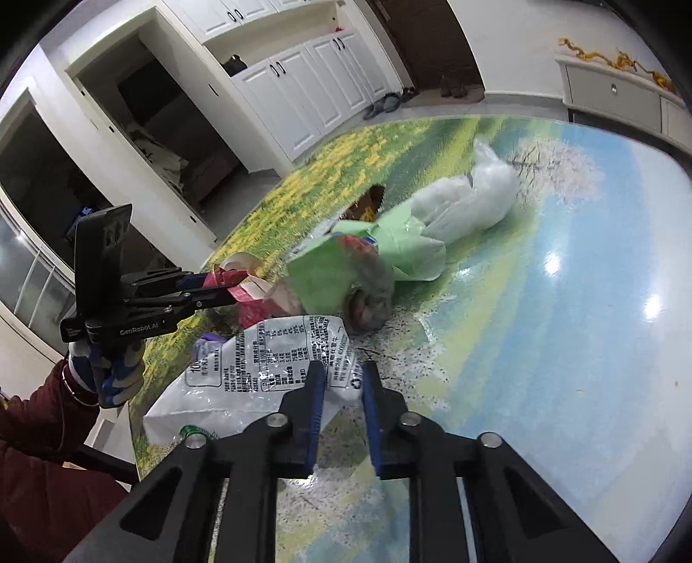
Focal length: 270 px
Is the surface at column 371, row 231 or is the surface at column 134, row 177 the farther one from the camera?
=> the surface at column 134, row 177
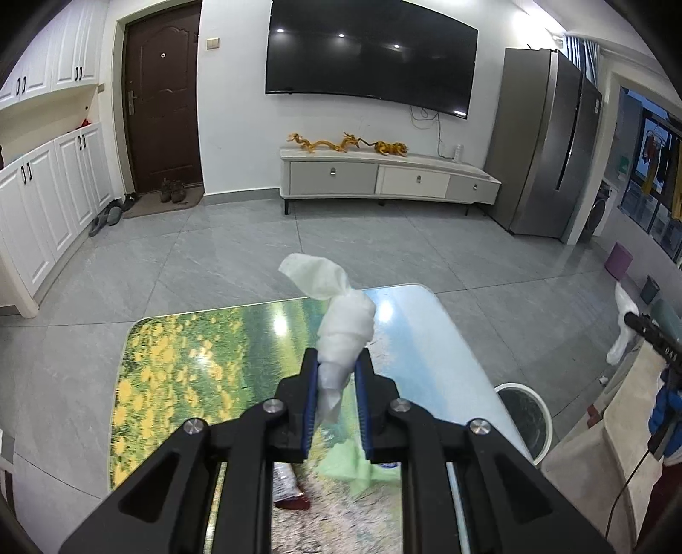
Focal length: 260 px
Is the surface at column 201, row 417 or is the surface at column 483, row 220 the farther one from the camera?
=> the surface at column 483, row 220
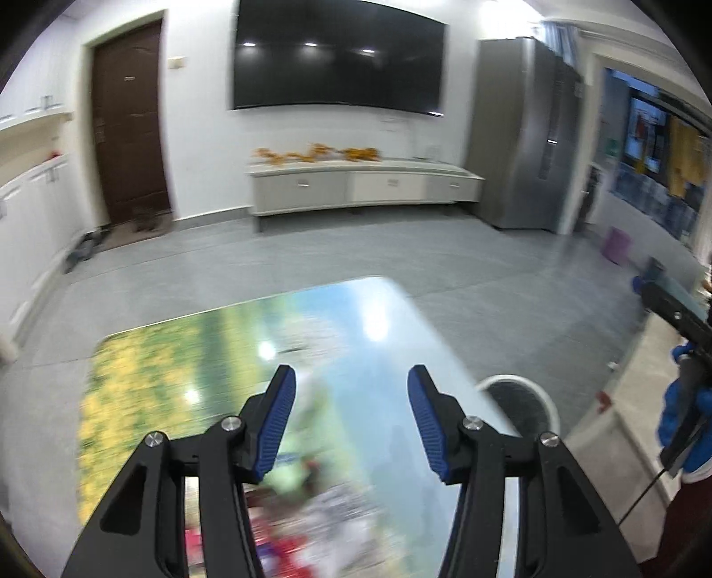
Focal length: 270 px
Is the surface at column 173, row 258 or is the surface at column 439, row 513 the farther one from the camera?
=> the surface at column 173, row 258
